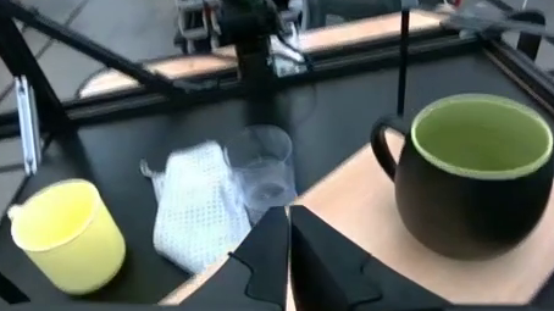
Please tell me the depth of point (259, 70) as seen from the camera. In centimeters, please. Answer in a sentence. It's about 63.3 cm away.
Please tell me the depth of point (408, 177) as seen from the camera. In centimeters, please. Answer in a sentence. It's about 29.0 cm away.
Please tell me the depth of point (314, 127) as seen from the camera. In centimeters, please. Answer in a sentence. It's about 55.2 cm away.
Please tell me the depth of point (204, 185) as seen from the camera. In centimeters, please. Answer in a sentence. It's about 47.2 cm away.
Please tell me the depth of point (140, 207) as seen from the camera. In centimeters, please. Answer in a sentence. It's about 48.0 cm away.
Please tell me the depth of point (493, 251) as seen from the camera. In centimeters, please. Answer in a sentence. It's about 29.2 cm away.
